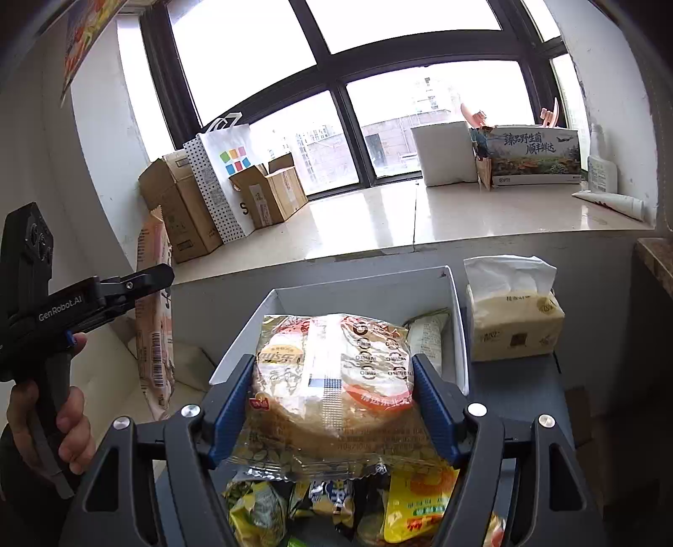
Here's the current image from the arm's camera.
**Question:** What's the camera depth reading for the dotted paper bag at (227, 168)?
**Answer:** 76.2 centimeters.

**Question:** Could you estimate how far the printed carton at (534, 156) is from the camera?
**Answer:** 43.5 centimeters.

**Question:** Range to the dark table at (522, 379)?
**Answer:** 26.2 centimeters.

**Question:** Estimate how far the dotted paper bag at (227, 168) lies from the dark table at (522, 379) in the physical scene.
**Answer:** 95.2 centimeters.

